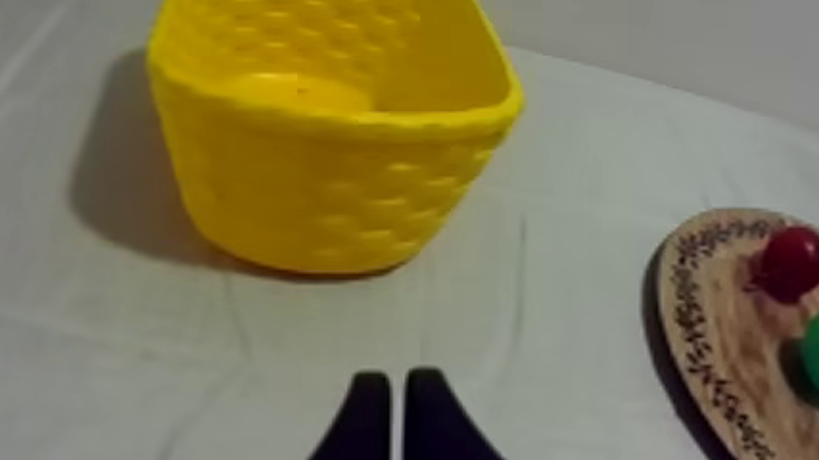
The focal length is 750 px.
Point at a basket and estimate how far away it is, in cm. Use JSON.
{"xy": [325, 54], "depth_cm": 53.3}
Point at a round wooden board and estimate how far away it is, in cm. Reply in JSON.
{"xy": [812, 451], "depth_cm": 38.1}
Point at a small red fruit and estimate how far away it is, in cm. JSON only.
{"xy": [789, 265], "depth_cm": 47.1}
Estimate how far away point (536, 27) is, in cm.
68.4
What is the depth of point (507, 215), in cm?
49.4
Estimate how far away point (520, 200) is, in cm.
51.2
